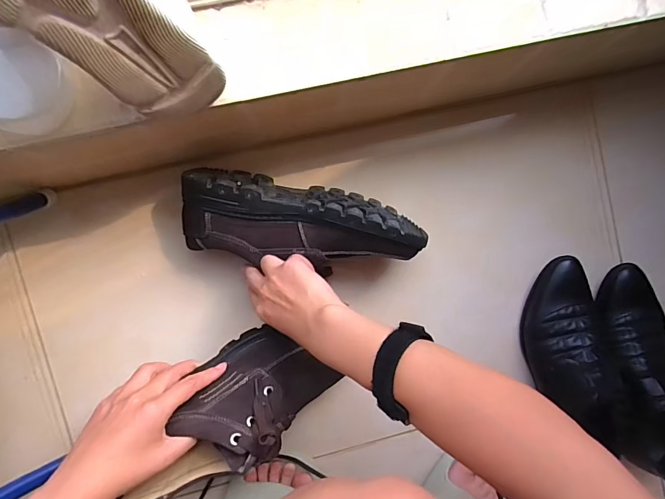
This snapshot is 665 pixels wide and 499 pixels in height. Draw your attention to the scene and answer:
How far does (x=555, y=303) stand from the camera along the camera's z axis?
1.664ft

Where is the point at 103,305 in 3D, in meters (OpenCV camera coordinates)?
(-0.305, 0.076, 0.558)

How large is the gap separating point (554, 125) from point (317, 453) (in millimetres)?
583

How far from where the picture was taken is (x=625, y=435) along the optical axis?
0.457m

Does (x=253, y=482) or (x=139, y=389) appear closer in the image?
(x=139, y=389)

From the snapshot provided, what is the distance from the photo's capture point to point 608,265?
53.7 centimetres

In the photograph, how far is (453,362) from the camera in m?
0.271

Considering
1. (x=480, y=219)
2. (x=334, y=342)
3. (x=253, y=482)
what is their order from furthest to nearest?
1. (x=480, y=219)
2. (x=253, y=482)
3. (x=334, y=342)

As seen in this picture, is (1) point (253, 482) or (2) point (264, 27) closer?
(2) point (264, 27)

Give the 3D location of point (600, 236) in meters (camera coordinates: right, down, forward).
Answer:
(0.398, -0.019, 0.543)

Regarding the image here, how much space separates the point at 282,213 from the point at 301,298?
114 millimetres

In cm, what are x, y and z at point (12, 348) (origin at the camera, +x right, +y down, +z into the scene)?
(-40.9, 12.8, 54.5)

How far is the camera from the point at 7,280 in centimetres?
54.1

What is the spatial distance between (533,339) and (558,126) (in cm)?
31.0

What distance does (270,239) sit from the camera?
0.454m

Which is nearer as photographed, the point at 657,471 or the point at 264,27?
the point at 264,27

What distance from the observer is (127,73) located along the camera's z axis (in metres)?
0.288

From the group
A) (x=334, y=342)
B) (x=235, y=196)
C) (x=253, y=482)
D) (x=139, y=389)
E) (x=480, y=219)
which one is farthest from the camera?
(x=480, y=219)

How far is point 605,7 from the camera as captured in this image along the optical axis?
0.355 meters

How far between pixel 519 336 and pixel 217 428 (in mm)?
413

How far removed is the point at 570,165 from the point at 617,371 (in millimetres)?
290

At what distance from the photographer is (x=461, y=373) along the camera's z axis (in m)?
0.262

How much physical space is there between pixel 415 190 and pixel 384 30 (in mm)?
289
